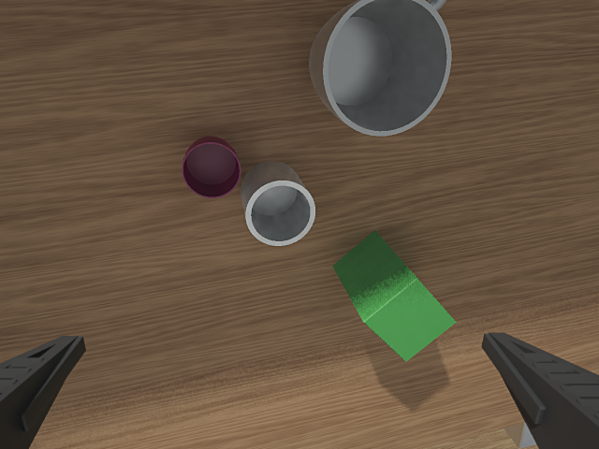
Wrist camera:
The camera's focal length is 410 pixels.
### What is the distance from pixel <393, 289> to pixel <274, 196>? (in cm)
13.8

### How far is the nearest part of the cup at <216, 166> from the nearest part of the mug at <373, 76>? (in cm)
8.1

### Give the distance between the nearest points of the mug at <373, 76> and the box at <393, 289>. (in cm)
11.9

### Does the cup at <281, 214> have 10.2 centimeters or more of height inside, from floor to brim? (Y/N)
N.

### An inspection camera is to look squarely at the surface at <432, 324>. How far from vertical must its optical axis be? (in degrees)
0

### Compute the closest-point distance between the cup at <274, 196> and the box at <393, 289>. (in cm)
7.9

